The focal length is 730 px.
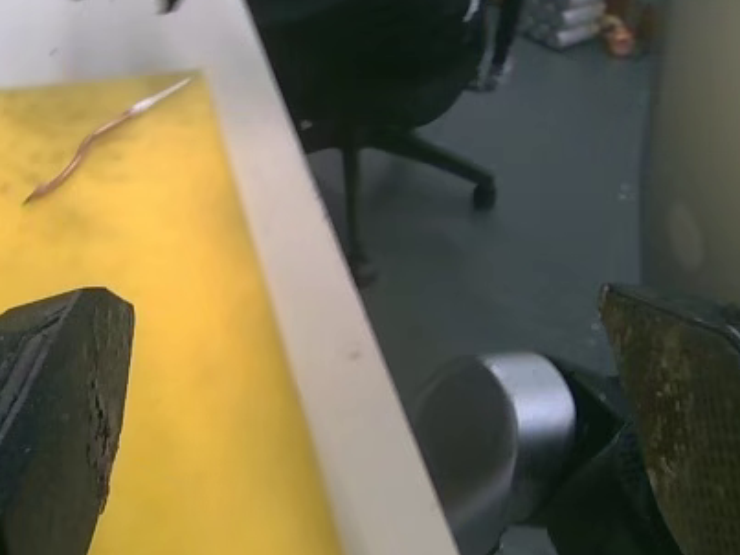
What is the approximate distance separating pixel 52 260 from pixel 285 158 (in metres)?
0.122

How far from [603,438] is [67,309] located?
0.342 meters

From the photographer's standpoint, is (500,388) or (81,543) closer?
(81,543)

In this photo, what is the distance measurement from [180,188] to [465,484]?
0.214 meters

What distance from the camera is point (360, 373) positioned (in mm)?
246

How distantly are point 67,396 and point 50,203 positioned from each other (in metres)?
0.240

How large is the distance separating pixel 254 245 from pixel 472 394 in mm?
174

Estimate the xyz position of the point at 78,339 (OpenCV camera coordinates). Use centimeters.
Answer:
(-3.1, 0.7, 7.6)

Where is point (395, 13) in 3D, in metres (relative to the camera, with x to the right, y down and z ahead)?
(0.033, -0.335, 0.920)

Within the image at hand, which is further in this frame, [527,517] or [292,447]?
[527,517]

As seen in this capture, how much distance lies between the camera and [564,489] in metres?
0.354

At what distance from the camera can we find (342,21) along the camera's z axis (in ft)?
2.968

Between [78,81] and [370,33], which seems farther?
[370,33]

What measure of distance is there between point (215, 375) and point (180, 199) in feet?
0.310

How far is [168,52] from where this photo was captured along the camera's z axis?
0.413 meters

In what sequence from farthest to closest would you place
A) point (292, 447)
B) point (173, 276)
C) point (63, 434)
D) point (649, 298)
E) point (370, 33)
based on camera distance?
point (370, 33) → point (173, 276) → point (292, 447) → point (649, 298) → point (63, 434)

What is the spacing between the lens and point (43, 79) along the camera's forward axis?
1.270 feet

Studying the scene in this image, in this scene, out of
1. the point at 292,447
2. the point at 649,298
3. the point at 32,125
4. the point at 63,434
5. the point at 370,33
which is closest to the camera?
the point at 63,434

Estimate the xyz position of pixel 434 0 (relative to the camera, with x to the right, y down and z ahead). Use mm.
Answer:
(82, -352, 926)

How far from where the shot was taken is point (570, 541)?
0.343 m

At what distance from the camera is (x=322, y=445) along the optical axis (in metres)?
0.221

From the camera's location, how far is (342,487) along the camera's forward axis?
21.1 centimetres

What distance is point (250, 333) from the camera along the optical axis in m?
0.243
